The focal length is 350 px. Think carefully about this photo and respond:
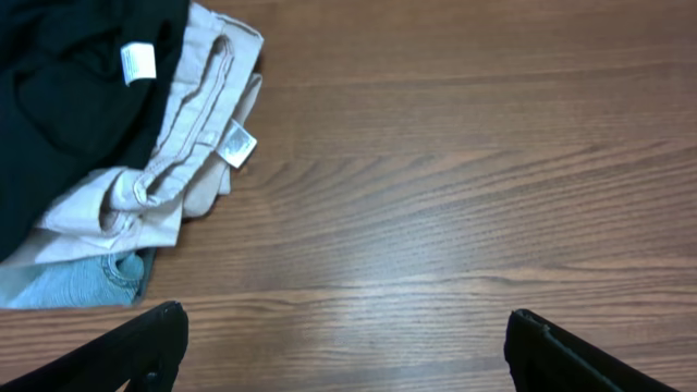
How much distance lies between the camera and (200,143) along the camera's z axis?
29.6 centimetres

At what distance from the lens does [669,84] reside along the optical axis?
15.86 inches

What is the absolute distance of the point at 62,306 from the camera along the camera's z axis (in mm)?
271

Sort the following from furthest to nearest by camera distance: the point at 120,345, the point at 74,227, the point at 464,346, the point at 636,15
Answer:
the point at 636,15
the point at 464,346
the point at 74,227
the point at 120,345

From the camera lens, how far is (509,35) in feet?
1.365

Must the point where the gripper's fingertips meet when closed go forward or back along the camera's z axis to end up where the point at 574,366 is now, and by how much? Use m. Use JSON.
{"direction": "back", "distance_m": 0.028}

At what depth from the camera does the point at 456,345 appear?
30.1 cm

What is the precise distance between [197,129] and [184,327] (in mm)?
237

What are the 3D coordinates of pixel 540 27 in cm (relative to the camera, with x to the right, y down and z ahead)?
(23.0, -20.4, 42.2)

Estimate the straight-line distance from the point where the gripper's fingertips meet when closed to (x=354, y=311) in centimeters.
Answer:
22.1

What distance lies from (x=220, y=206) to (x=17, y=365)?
0.198 meters

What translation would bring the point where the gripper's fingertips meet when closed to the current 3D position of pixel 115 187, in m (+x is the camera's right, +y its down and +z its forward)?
(-0.166, -0.040, 0.155)

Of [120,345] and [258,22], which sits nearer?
[120,345]

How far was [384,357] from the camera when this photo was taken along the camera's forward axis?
296 mm

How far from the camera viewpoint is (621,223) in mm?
344

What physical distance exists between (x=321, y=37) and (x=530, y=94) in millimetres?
243

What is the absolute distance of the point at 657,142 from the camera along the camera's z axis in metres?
0.377

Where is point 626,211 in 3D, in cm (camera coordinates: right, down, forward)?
(27.6, 1.5, 34.9)

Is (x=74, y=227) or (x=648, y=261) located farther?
(x=648, y=261)

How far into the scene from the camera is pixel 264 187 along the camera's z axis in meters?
0.340

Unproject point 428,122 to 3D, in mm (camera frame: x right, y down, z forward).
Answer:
(83, -78, 372)

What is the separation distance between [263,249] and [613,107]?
1.332ft

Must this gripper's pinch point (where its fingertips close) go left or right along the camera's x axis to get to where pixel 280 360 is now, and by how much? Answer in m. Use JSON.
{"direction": "left", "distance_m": 0.056}

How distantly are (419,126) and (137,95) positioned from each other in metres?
0.256

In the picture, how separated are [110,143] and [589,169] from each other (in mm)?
431

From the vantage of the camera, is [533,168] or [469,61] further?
[469,61]

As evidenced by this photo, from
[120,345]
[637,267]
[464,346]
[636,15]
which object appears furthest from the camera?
[636,15]
